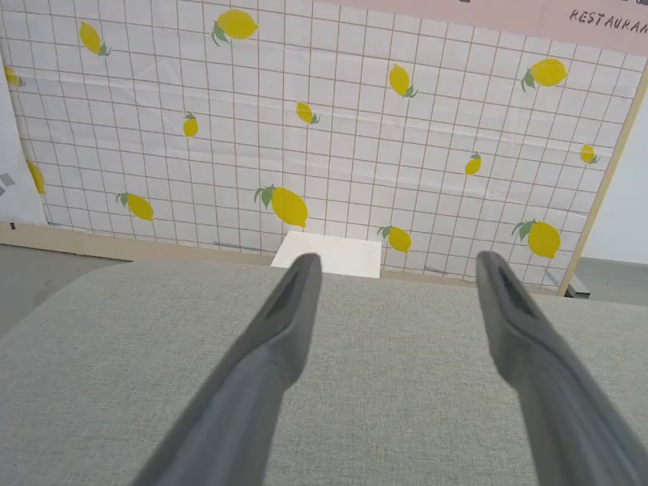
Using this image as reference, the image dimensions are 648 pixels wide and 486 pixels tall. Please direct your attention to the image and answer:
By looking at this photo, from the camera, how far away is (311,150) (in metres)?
0.823

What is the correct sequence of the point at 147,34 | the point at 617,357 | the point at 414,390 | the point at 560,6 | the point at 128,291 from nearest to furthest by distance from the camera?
the point at 414,390
the point at 617,357
the point at 128,291
the point at 560,6
the point at 147,34

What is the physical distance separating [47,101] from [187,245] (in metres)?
0.396

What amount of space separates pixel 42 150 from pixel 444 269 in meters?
0.926

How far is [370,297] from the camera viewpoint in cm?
37.4

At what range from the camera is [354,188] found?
85.0 cm

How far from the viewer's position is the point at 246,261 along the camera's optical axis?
0.986m

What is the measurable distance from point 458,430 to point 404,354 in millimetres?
72

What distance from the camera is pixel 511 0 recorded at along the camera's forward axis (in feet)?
2.098

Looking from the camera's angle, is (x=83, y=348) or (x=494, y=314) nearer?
(x=494, y=314)

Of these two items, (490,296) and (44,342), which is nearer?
(490,296)

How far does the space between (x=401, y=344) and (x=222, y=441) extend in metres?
0.263

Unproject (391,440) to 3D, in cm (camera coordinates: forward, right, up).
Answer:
(23.5, 4.1, -12.0)

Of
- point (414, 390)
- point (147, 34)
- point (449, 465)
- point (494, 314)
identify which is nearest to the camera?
point (494, 314)

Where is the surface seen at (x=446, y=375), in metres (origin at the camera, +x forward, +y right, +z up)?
(0.280, 0.089, -0.097)

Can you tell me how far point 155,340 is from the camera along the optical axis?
0.318 meters

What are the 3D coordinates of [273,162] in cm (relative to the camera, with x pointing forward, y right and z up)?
(85.0, -10.5, 17.1)

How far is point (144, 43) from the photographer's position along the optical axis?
77.1cm

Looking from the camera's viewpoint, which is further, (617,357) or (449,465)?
(617,357)

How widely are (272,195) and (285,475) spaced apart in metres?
0.714

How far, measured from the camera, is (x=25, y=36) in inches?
31.35

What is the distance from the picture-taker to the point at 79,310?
36.4 centimetres

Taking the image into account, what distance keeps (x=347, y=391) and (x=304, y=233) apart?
668 millimetres
